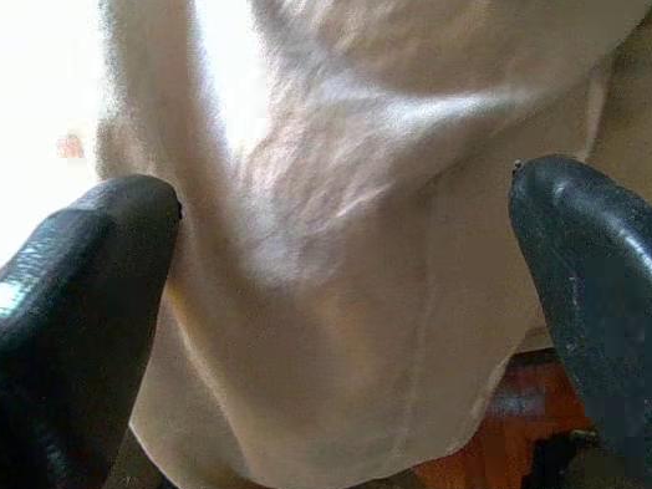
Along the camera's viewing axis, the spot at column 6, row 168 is 10.9 centimeters out.
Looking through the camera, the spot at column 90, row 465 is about 6.8 centimeters away.
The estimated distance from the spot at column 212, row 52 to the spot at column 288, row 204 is 3.2 centimeters.
